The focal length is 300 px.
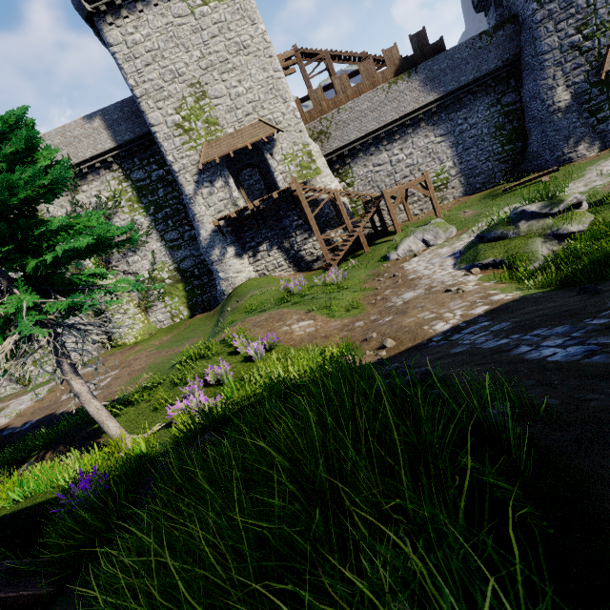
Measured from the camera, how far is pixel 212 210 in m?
22.0

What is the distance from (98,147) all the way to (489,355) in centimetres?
2823

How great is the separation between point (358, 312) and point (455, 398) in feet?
28.6

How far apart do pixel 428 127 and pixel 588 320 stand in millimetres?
24963

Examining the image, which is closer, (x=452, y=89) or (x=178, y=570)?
(x=178, y=570)

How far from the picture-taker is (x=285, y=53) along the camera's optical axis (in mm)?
23516

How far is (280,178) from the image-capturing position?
867 inches

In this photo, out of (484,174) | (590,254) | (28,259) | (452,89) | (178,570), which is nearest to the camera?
(178,570)

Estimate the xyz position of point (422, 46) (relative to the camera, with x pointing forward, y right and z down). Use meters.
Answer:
(22.12, 8.54, -18.77)

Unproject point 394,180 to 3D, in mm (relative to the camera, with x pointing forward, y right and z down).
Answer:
(24828, 7254, -10125)

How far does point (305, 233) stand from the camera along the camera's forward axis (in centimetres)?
2297

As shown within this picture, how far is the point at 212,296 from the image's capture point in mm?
26125

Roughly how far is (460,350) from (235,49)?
24.6 metres

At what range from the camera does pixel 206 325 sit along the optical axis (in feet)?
72.2

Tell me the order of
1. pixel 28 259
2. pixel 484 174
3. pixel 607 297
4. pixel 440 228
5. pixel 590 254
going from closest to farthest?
1. pixel 607 297
2. pixel 28 259
3. pixel 590 254
4. pixel 440 228
5. pixel 484 174

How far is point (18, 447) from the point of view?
9.64 m

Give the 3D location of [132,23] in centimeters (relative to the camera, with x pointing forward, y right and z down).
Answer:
(1917, -1087, -1770)

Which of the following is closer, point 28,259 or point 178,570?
point 178,570

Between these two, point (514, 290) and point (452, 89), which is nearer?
point (514, 290)

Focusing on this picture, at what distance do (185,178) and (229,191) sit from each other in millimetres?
3053

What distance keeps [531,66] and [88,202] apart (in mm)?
32852

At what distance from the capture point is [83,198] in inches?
918

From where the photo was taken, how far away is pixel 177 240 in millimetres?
24859
